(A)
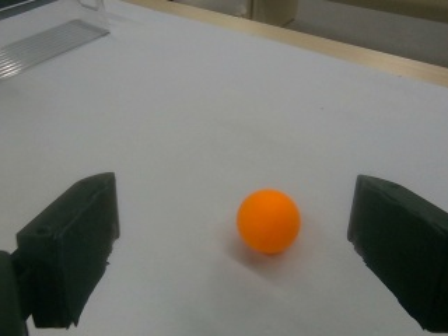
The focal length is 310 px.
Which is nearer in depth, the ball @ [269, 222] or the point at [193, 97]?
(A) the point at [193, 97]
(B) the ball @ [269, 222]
B
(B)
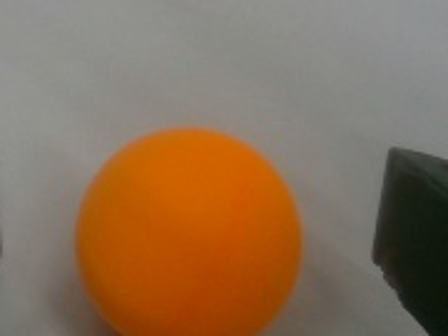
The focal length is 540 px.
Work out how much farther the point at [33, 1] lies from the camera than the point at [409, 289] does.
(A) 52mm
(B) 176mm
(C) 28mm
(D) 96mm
A
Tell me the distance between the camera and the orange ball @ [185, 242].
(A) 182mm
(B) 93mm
B
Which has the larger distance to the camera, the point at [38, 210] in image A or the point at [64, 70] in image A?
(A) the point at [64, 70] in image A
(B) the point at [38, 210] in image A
A
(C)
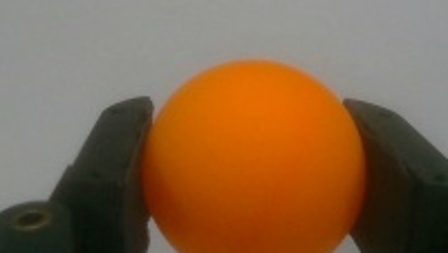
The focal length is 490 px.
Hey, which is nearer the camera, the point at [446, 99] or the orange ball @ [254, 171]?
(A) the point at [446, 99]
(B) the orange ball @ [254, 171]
B
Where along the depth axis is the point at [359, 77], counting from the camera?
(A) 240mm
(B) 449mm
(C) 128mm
A
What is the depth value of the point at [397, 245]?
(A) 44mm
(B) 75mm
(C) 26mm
B
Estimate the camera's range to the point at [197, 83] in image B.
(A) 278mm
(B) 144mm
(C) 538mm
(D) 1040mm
B
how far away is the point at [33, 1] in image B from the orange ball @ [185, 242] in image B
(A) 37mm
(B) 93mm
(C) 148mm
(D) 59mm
B
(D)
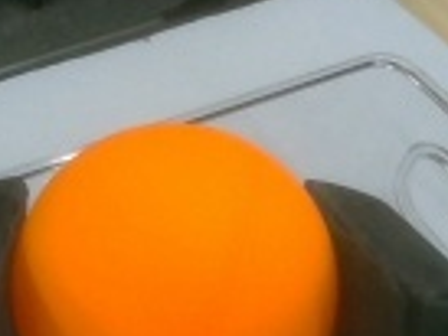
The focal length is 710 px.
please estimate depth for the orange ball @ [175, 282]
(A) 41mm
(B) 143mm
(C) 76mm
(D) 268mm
C
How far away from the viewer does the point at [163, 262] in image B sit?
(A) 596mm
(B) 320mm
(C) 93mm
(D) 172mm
C
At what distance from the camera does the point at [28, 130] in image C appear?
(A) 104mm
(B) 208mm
B
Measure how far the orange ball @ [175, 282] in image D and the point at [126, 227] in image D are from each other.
8mm
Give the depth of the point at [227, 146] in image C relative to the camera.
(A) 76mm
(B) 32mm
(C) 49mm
A
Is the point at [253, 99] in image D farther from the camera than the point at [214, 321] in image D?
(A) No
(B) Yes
B
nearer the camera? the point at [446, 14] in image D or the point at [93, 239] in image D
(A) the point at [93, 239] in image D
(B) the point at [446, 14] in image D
A
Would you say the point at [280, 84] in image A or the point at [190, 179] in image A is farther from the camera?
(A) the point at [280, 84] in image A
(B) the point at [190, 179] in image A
A
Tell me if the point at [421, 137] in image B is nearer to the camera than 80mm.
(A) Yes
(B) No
B
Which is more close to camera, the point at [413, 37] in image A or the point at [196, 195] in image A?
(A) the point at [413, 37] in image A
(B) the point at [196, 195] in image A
B
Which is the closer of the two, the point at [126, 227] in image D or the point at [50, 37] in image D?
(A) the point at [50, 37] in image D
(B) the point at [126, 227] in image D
B
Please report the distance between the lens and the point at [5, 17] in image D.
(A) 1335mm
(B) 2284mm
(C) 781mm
A
